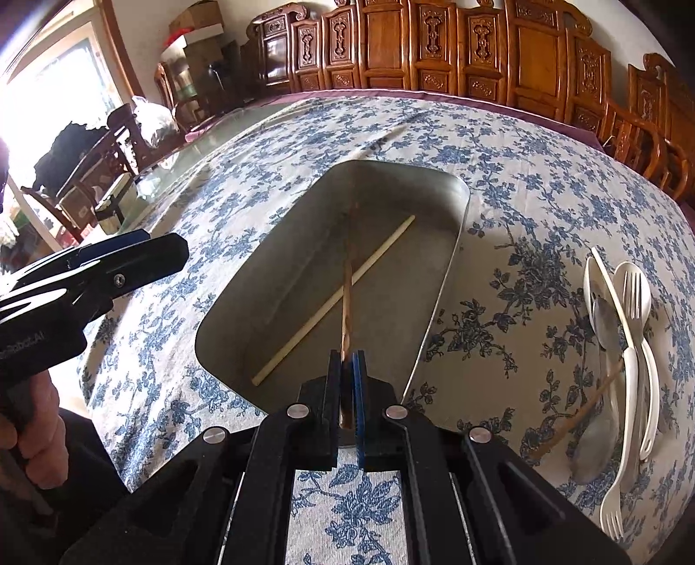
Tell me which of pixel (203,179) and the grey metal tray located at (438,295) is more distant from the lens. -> Pixel (203,179)
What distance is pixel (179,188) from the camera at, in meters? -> Roughly 0.402 m
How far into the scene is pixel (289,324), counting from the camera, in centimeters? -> Roughly 19.5 cm
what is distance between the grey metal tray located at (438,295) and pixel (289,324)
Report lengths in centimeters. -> Roughly 11.2 cm
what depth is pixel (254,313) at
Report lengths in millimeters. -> Roughly 181 mm
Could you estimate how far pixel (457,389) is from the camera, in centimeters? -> Roughly 14.8 cm
